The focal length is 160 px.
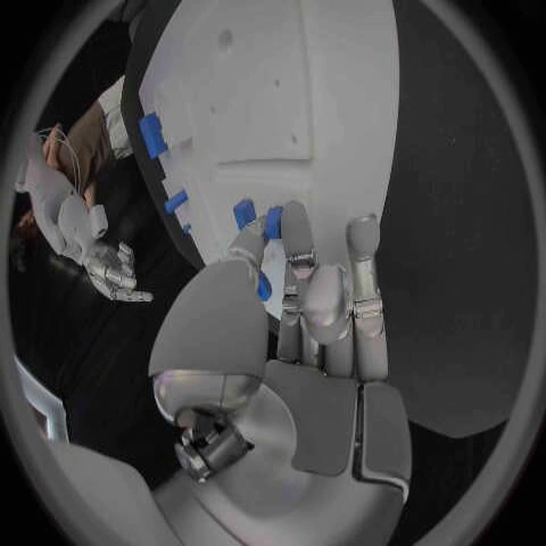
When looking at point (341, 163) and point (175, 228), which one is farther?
point (175, 228)

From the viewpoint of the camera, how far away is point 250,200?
0.137 meters

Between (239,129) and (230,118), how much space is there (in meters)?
0.012

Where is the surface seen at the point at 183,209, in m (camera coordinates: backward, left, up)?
(-0.260, 0.178, 0.101)

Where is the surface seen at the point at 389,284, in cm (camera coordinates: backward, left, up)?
(-10.9, -9.7, -0.7)

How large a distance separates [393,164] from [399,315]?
0.111 m

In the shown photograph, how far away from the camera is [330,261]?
0.131 meters

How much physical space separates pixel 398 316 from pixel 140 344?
1.152 meters

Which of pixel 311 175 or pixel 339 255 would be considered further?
pixel 339 255

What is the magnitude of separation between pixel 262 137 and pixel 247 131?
0.60 inches

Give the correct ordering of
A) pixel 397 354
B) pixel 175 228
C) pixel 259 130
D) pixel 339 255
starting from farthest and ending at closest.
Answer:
pixel 175 228 → pixel 397 354 → pixel 339 255 → pixel 259 130

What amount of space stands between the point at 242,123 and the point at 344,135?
75 millimetres

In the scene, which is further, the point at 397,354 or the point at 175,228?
the point at 175,228

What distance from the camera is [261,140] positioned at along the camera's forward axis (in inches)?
3.77

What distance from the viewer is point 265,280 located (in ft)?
0.707

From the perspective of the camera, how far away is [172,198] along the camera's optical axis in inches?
7.90

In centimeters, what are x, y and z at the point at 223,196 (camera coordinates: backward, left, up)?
(-17.2, 6.2, 7.6)

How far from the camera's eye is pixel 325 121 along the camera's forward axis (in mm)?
71

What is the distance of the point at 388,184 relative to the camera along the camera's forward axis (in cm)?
7.1

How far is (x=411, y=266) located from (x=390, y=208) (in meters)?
0.040

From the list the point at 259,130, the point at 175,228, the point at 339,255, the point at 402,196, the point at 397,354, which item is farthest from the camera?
the point at 175,228

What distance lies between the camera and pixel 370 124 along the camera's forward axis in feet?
0.190

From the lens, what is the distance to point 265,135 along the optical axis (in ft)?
0.300
